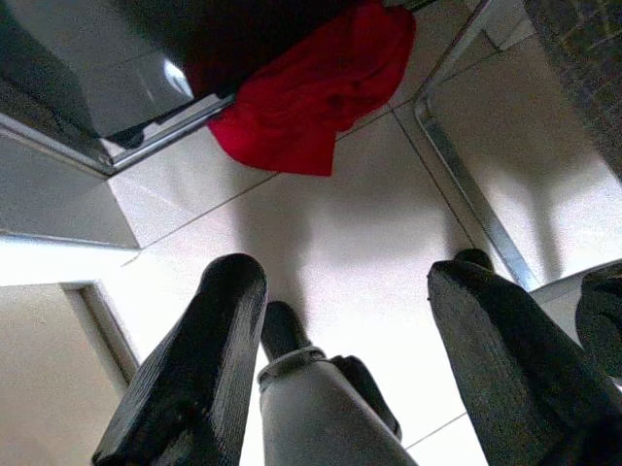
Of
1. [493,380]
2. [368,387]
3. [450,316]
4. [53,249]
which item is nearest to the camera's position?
[493,380]

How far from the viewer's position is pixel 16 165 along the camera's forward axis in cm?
37.7

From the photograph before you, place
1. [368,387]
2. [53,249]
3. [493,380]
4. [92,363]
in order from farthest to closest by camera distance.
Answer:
[92,363] → [53,249] → [368,387] → [493,380]

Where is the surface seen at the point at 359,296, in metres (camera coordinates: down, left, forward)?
(0.101, -0.072, 0.633)

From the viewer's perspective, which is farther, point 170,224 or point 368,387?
point 170,224

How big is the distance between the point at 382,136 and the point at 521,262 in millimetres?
304

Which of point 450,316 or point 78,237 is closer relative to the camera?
point 450,316

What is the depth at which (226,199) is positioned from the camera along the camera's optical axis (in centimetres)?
63.2

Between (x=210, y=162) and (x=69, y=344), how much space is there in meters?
0.325

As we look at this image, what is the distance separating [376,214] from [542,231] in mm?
268

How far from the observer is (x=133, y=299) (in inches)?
24.81

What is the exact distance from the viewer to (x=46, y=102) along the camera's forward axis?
1.607 feet

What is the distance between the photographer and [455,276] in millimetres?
91

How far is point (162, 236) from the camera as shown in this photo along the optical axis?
0.632 metres

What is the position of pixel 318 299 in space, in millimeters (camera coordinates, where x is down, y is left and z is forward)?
(106, -7, 635)

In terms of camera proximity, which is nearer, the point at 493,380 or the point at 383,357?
the point at 493,380

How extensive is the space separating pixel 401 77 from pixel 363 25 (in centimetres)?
9.9

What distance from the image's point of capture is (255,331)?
0.307 feet

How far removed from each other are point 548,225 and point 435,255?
0.615ft

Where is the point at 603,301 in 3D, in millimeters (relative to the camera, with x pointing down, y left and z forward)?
(47, -204, 275)

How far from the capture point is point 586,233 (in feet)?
2.066

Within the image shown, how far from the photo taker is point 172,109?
626 mm

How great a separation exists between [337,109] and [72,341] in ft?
1.632
